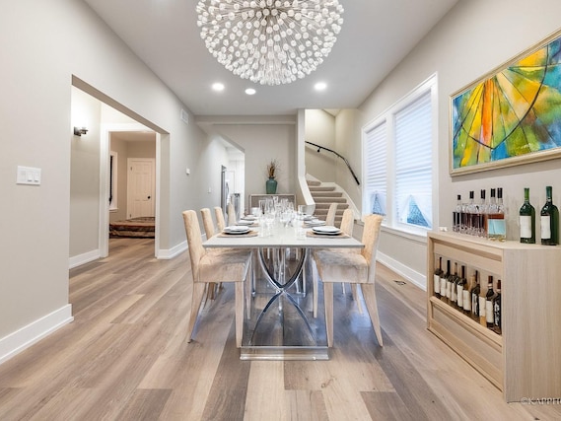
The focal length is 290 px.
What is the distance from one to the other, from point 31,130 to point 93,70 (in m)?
1.05

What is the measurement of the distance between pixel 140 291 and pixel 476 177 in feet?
11.2

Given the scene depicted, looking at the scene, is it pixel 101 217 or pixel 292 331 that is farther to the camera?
pixel 101 217

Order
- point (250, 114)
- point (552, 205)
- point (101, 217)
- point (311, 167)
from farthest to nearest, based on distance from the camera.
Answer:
point (311, 167) > point (250, 114) > point (101, 217) > point (552, 205)

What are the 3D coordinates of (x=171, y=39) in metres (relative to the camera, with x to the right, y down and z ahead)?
(-1.23, -1.92, 3.28)

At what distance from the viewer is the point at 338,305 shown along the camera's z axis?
8.93 ft

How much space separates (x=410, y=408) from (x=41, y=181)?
2.73 m

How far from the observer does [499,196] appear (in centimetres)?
180

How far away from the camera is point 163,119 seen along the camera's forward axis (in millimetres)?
4497

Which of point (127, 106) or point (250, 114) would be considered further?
point (250, 114)

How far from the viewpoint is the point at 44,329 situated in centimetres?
211

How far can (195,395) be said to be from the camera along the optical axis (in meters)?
1.46

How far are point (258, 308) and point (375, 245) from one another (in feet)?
4.22

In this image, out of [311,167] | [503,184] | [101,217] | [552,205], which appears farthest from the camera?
[311,167]

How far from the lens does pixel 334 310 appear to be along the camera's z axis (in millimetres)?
2602

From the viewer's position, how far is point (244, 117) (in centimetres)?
621

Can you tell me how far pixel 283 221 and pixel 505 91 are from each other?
192 cm

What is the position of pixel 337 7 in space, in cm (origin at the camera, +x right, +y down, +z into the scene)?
(41, -146, 206)

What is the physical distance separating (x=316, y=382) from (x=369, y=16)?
315cm

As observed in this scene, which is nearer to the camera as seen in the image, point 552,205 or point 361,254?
point 552,205

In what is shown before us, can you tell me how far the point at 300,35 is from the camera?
2.22m

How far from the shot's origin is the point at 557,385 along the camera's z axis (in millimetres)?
1415

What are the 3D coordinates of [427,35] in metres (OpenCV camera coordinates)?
(1.58, -1.89, 3.07)
